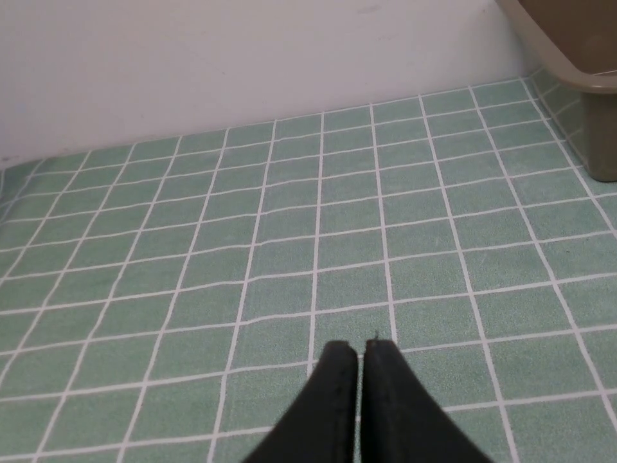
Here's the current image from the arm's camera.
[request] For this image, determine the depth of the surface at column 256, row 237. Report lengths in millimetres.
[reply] Looks like 401 millimetres.
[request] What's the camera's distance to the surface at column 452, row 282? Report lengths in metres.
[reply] The camera is 0.329 metres from the surface at column 452, row 282.
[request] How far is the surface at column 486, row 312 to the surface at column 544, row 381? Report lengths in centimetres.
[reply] The distance is about 5.0 centimetres.
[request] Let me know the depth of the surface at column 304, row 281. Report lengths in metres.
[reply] The surface at column 304, row 281 sits about 0.355 metres away.
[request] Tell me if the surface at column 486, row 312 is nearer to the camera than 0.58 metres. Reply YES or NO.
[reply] YES
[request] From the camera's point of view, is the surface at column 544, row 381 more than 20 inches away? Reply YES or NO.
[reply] NO
